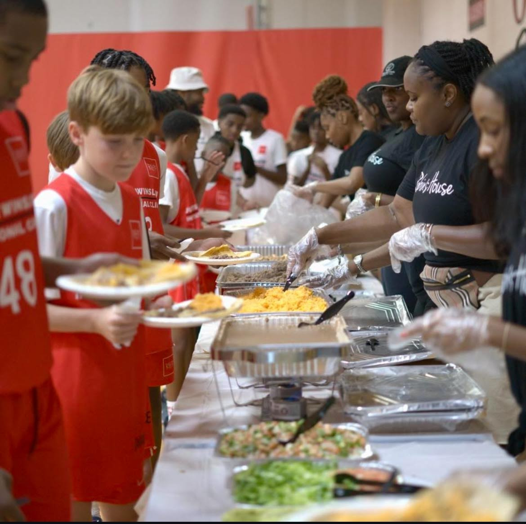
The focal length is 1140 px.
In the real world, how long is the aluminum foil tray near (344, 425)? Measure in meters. ~0.307 meters.
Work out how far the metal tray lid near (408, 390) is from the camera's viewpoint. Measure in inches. ~104.1 inches.
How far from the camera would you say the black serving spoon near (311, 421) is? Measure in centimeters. ~237.2 centimeters.
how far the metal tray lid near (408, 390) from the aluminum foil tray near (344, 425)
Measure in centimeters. ~31.2 centimeters.
